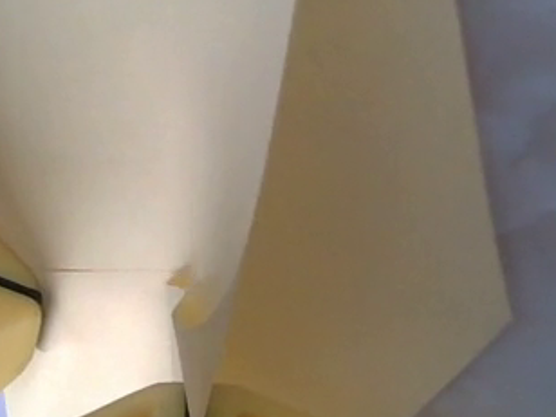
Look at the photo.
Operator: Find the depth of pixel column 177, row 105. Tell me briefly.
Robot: It's roughly 10 centimeters from the lens.
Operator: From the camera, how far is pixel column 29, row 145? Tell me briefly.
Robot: Maybe 12 centimeters.
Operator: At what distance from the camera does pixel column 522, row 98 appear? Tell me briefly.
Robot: The camera is 8 centimeters from pixel column 522, row 98.
